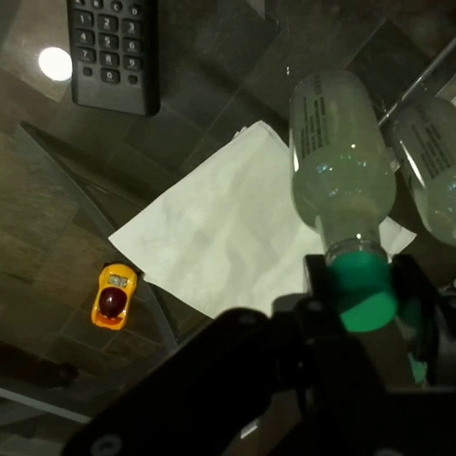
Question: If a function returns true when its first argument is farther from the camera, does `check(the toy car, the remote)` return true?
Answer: Yes

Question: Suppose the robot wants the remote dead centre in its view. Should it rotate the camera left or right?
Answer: Left

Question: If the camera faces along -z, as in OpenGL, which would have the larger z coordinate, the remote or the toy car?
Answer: The remote

